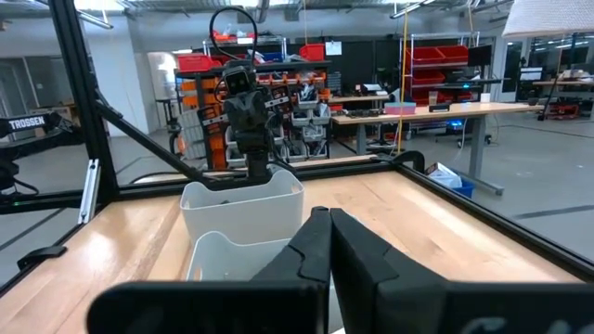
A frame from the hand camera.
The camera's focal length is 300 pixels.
Which one is farther, camera-wise: point x=577, y=166 or point x=206, y=231?
A) point x=577, y=166 B) point x=206, y=231

A) point x=577, y=166

What is the depth separation between point x=165, y=254 and point x=158, y=21, the farther of the two?
A) 265 cm B) 411 cm

B) 411 cm

So how far away from us is point x=257, y=214 in this picture?
A) 47 cm B) 69 cm C) 102 cm

A) 47 cm

